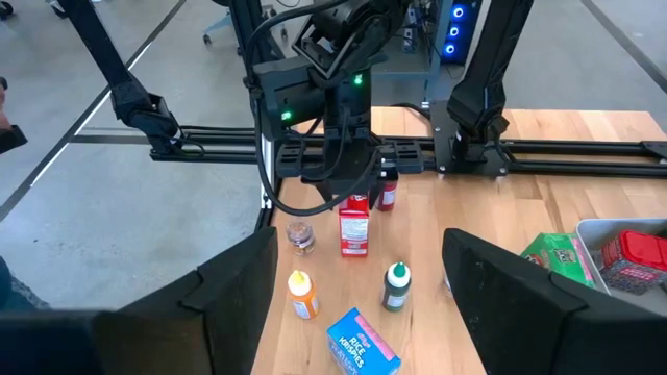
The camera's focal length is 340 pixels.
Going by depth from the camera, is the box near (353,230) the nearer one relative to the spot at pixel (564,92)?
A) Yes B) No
A)
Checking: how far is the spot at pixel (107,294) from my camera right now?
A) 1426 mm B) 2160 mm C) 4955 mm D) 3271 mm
A)
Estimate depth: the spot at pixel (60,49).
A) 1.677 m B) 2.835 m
B)
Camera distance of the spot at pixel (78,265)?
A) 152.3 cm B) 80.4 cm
A)
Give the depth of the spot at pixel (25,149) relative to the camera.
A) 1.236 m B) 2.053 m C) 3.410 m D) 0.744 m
B)
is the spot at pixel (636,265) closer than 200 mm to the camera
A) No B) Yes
A)
